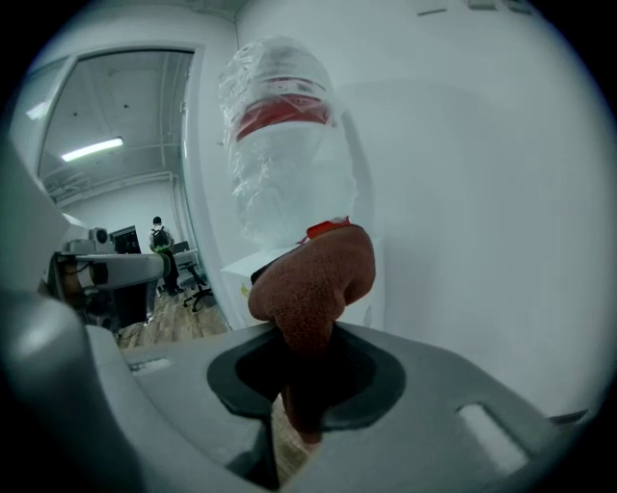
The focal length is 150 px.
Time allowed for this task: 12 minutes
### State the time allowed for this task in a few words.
12 minutes

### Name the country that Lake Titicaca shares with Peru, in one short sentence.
Peru shares Lake Titicaca with Bolivia.

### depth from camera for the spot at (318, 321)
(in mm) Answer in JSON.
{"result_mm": 74}

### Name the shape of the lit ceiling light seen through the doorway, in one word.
Rectangular

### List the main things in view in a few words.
Gripper, brown cloth, plastic-wrapped container, person, office chair

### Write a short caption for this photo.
Gripper holding a brown cloth indoors

